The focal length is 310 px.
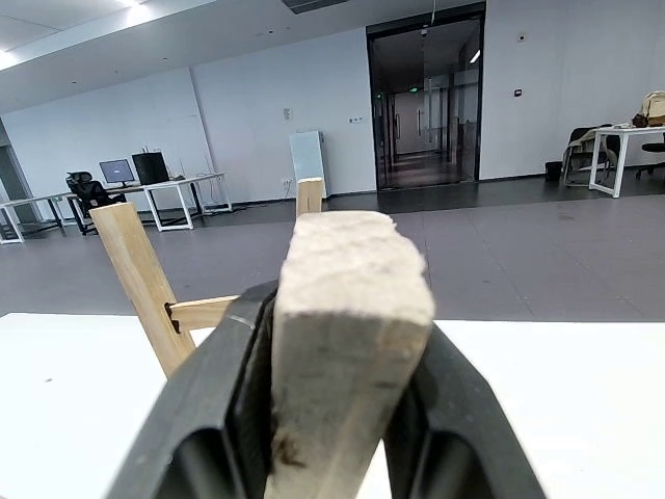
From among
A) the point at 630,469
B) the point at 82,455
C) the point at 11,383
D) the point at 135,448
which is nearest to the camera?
the point at 135,448

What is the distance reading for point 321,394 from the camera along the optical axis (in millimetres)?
63

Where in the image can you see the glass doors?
(426, 119)

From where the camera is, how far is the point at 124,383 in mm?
376

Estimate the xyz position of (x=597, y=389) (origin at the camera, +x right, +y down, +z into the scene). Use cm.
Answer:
(24.2, 11.1, 28.5)

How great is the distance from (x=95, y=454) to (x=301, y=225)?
34.4 centimetres

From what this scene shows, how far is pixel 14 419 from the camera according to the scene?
33.7 cm

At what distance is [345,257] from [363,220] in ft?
0.064

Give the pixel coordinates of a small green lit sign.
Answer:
[413, 90]

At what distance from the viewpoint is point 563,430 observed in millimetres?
252

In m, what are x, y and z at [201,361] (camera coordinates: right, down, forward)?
(-0.025, 0.018, 0.061)

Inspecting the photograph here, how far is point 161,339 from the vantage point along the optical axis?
0.772ft

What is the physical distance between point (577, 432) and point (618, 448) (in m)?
0.027

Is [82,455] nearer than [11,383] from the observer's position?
Yes

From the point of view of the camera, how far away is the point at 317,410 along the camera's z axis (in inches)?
2.53

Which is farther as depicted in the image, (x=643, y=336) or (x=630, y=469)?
(x=643, y=336)

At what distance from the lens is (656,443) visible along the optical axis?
0.231m

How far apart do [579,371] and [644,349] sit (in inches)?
3.27

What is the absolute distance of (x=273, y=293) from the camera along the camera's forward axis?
7.8 cm
